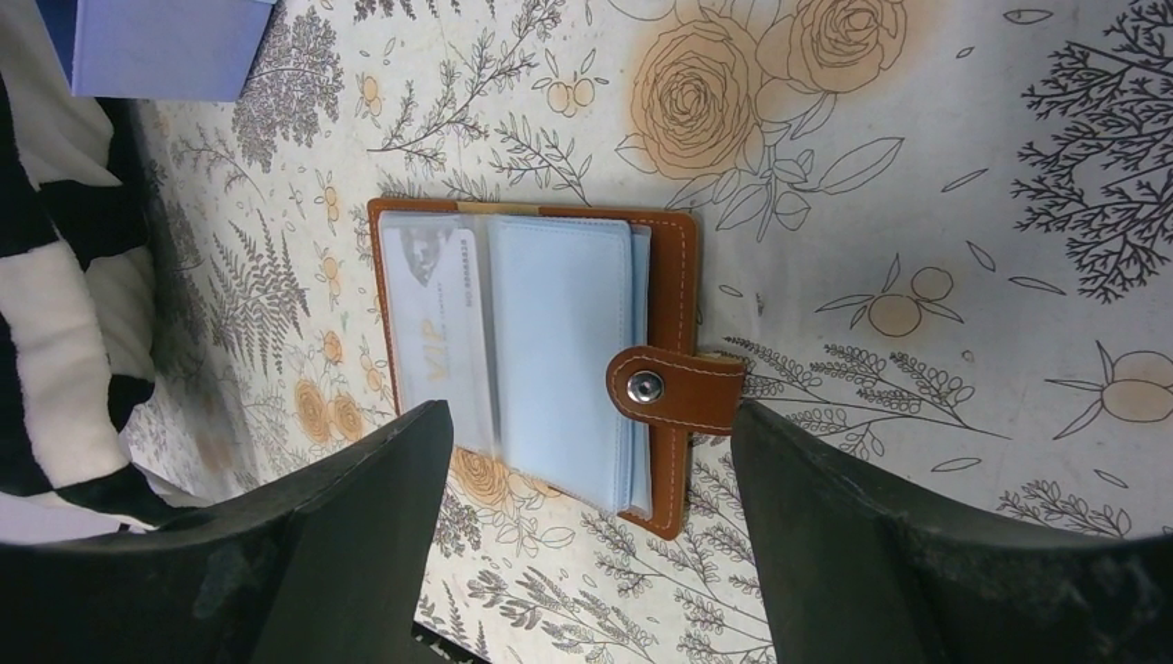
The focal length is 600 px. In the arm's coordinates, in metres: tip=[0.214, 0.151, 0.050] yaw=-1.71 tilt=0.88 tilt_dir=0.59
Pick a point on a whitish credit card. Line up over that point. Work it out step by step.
Whitish credit card: at (429, 252)
Spot straight below the gripper: (621, 396)
Gap right in the image ~ -0.105 m
Gap up in the image ~ 0.029 m
Image right, in the arm's axes = (cos(yaw), sin(yaw)) = (cos(-1.71), sin(-1.71)) = (-0.139, -0.990)
Image up, in the arm's axes = (-sin(yaw), cos(yaw)) = (0.990, -0.139)
Move = gap right * image right + gap up * image up = -0.105 * (-0.139, -0.990) + 0.029 * (0.990, -0.139) = (0.043, 0.100) m
Goal = tip + move = (0.214, 0.151) + (0.043, 0.100) = (0.257, 0.251) m
Length of the move = sqrt(0.043**2 + 0.100**2) = 0.109 m
Lined up to begin with (within 0.02 m)? 0.109 >= 0.02, so no
